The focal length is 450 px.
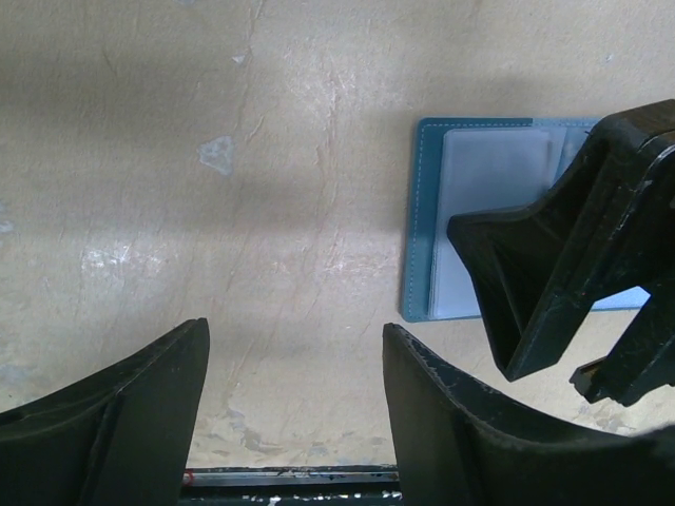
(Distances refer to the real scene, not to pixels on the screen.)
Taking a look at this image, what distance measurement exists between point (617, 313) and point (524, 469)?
0.861 feet

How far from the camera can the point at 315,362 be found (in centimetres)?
24.7

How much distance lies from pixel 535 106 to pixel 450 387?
17.7cm

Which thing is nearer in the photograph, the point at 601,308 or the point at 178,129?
the point at 178,129

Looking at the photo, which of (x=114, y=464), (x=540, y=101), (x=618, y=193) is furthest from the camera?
(x=540, y=101)

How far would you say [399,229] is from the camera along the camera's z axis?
0.755 ft

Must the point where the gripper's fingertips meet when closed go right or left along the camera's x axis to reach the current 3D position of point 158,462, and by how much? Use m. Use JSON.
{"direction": "left", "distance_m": 0.024}

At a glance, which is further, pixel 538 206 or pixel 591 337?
pixel 591 337

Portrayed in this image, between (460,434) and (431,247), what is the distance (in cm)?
16.5

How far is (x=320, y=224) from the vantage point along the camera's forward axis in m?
0.222

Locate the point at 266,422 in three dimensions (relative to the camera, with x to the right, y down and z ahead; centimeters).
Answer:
(-4.1, 9.6, 25.5)

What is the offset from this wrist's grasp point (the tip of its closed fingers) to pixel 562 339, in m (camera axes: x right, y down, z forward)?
(0.089, 0.003, 0.005)

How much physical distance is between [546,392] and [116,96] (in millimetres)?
284

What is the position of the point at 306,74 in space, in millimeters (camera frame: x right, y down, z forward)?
(-14, -79, 200)

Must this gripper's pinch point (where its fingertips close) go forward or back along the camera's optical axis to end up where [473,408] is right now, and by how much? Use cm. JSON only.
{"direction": "back", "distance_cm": 6.7}

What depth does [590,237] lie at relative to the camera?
116 millimetres

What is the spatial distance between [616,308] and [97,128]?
0.287 meters

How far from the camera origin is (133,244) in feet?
0.691

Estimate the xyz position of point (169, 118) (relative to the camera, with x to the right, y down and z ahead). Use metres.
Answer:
(-0.074, -0.059, 0.196)

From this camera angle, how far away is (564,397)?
0.284 metres

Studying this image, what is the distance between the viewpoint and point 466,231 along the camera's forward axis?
20.0 centimetres

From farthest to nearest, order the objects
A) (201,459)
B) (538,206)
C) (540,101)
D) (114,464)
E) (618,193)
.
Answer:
(201,459), (540,101), (538,206), (618,193), (114,464)

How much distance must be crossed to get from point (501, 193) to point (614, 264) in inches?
4.42

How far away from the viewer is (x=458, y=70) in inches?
8.28

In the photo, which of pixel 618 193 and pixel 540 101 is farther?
pixel 540 101

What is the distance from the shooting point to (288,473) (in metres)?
0.268

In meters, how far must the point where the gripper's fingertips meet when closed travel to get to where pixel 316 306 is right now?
0.089
